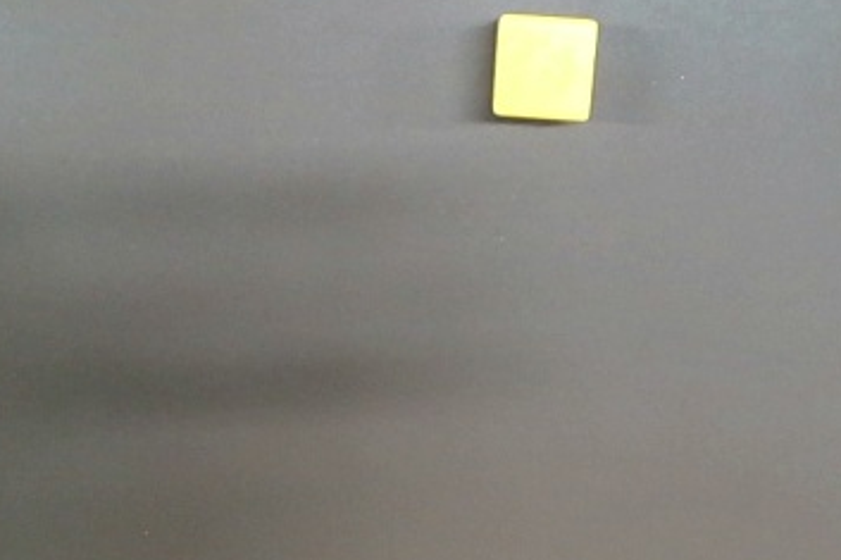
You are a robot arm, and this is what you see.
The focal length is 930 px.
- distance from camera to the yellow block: 18 in.
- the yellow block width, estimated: 2 in.
